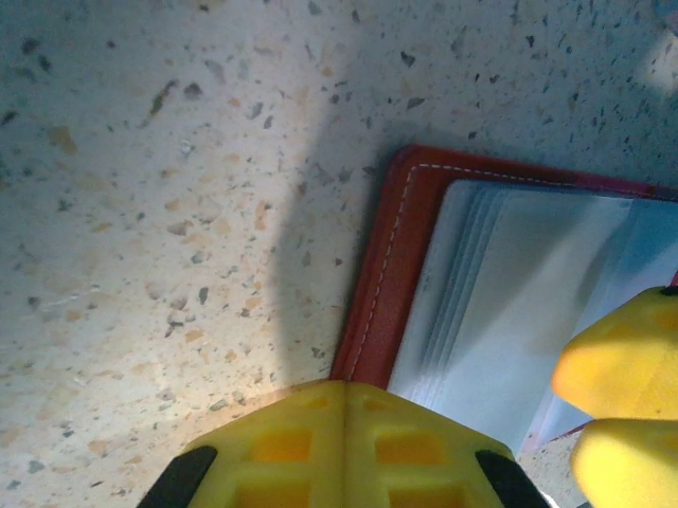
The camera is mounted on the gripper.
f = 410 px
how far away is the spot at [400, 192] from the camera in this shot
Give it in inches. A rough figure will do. 3 inches.
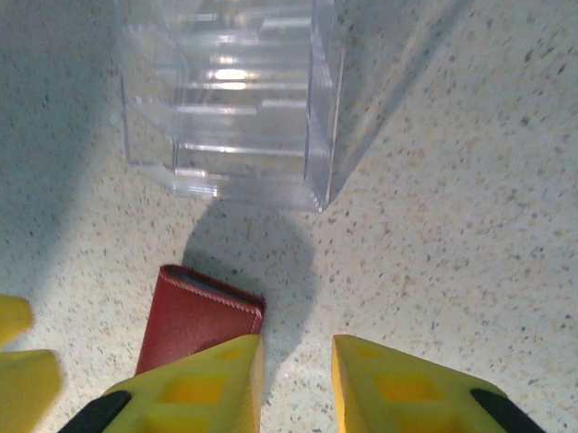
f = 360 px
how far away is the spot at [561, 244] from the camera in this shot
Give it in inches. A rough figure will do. 7 inches.
